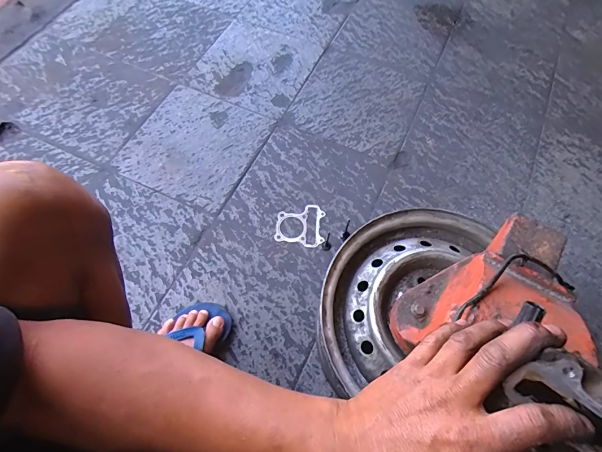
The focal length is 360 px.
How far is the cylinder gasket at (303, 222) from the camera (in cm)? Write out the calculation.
Edge pixels: (274, 238), (324, 238)
Actual span ≈ 10.8 cm
Span in pixels = 324 − 274 = 50 px
Depth = focal length × actual span / span in pixels = 360 × 10.8 / 50 = 77.8 cm
